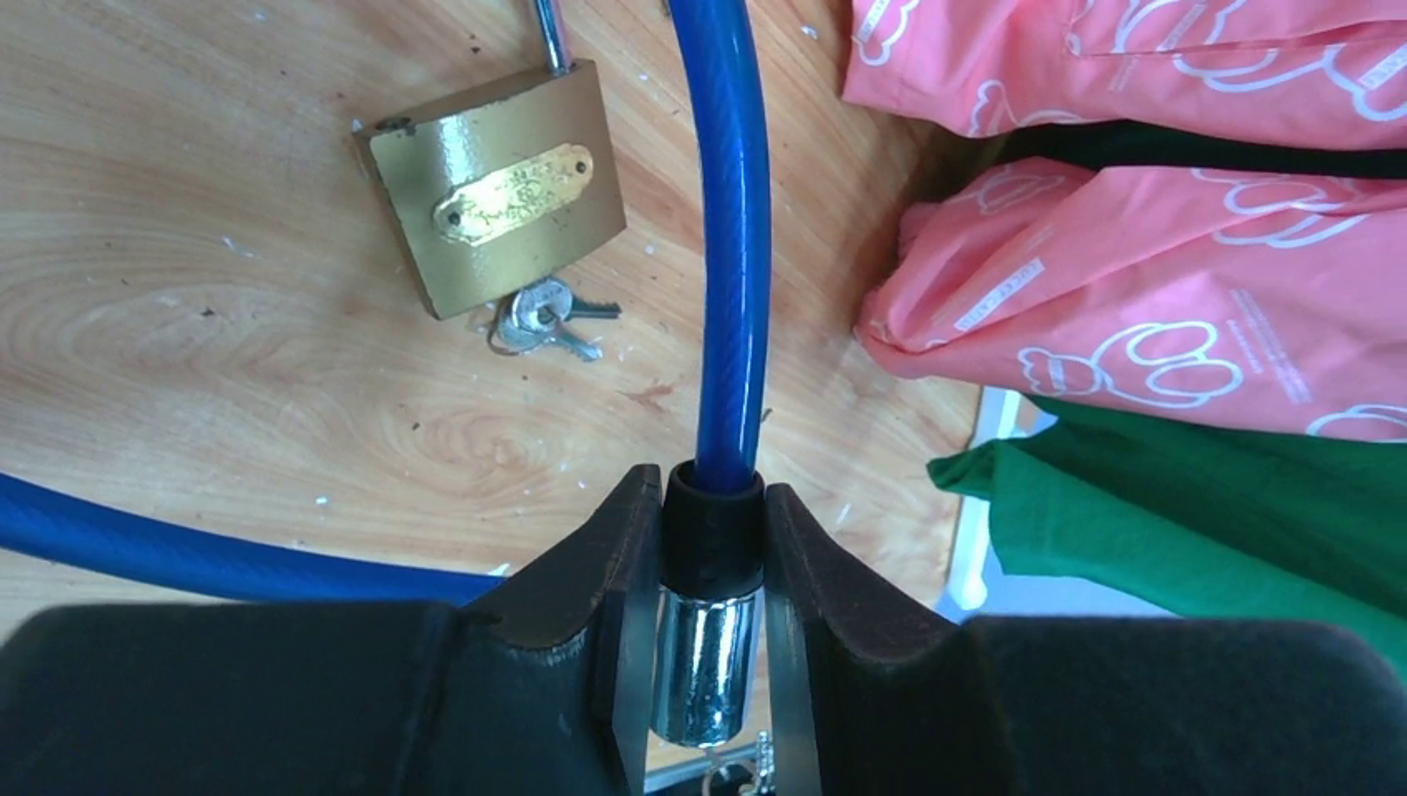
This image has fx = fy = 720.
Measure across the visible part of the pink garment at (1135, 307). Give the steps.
Actual size ≈ 8.2 cm
Edges: (1129, 410), (1144, 169)
Apparent size = √((1144 − 1129)² + (410 − 169)²) = 241 px
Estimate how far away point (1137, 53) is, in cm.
22.0
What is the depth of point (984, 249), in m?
0.272
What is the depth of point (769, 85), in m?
0.262
